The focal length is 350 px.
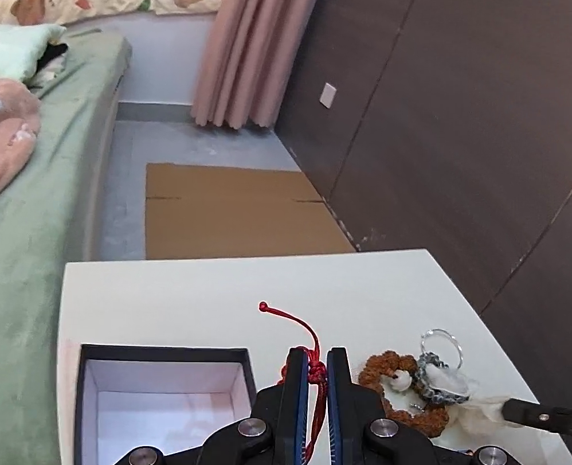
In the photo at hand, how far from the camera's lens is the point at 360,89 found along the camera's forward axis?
1.165 m

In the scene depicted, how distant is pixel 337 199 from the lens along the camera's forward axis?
1295mm

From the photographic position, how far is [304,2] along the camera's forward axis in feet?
4.373

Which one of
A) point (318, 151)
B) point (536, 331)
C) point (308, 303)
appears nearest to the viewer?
point (308, 303)

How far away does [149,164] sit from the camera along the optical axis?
1.284 metres

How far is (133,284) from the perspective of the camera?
0.950 ft

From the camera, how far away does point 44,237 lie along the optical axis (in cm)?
31.0

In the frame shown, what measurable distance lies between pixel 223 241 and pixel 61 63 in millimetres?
700

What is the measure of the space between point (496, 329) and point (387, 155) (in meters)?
0.607

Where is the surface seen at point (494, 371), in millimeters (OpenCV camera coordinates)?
(223, 146, 310)

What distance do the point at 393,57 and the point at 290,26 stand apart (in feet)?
2.059

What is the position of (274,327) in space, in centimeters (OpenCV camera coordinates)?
(-1.0, 8.2, 29.7)

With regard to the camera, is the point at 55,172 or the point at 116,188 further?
the point at 116,188

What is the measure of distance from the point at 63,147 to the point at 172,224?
609 millimetres

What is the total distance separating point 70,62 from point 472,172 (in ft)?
3.576

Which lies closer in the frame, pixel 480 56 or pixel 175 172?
pixel 480 56

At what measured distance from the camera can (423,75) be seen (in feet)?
2.935

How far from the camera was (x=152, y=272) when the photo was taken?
306 mm

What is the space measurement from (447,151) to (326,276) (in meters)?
0.648

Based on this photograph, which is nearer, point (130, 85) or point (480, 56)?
point (480, 56)

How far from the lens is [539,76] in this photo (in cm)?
56.7

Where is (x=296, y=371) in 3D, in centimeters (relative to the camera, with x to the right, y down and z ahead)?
(0.3, 4.2, 10.0)

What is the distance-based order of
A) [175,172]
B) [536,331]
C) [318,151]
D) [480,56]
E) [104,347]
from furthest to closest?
[318,151] → [175,172] → [480,56] → [536,331] → [104,347]
